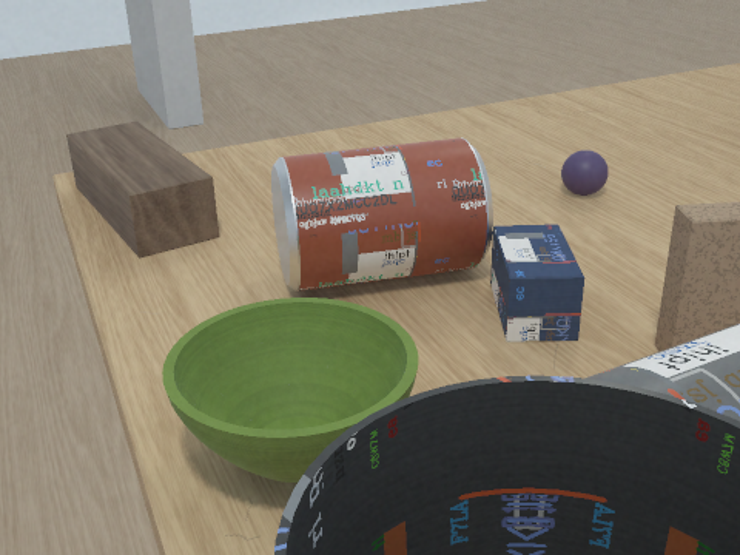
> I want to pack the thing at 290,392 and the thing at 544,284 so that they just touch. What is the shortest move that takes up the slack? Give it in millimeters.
approx. 79 mm
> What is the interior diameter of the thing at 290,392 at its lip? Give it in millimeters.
approx. 90 mm
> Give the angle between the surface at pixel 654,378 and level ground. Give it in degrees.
approx. 7°
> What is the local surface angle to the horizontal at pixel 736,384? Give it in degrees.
approx. 13°
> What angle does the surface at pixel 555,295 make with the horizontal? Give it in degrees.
approx. 90°
